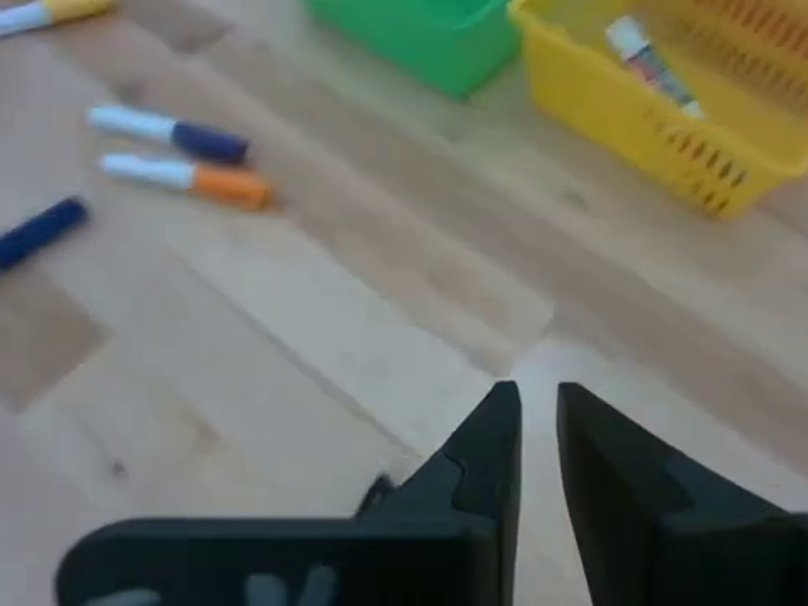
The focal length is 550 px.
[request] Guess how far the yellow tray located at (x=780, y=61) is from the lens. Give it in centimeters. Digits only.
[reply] 29.0
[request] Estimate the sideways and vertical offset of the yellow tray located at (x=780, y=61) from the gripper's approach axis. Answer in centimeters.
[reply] right by 14.7, then up by 7.6
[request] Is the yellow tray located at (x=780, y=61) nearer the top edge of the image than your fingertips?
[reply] yes
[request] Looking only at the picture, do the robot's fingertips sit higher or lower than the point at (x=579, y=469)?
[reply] higher
